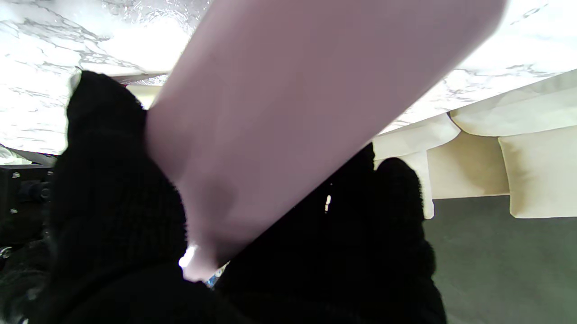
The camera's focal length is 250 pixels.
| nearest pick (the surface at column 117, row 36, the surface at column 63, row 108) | surface at column 117, row 36 |
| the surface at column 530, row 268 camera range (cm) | 40 |
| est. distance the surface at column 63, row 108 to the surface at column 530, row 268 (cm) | 83 |
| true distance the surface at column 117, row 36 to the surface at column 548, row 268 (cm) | 67 |
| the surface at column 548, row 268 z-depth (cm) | 38 |
